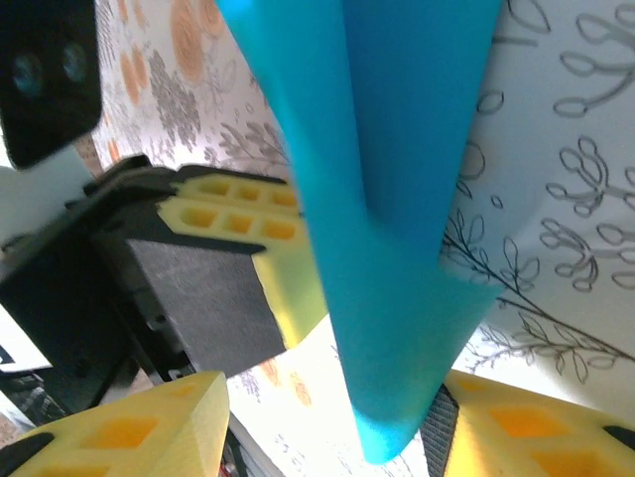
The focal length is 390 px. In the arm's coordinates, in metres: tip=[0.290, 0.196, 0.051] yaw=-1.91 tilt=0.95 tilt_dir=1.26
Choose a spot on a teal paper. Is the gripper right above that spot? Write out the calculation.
Teal paper: pixel (404, 318)
Spot straight below the gripper: (437, 320)
Error right in the picture ≈ 0.008 m, ignoring height (the point only appears left of the landing spot because of the viewpoint)
Error up in the picture ≈ 0.018 m
Picture right, in the arm's axes = (cos(yaw), sin(yaw)) = (cos(-1.91), sin(-1.91)) = (-0.333, -0.943)
Picture up, in the arm's axes = (-sin(yaw), cos(yaw)) = (0.943, -0.333)
Move = error right × picture right + error up × picture up = 0.008 × (-0.333, -0.943) + 0.018 × (0.943, -0.333) = (0.014, -0.014) m
Target = tip + move = (0.290, 0.196) + (0.014, -0.014) = (0.304, 0.182) m
Distance to move = √(0.014² + (-0.014)²) = 0.01980 m
Lined up (within 0.02 m)? 0.01980 < 0.02, so yes
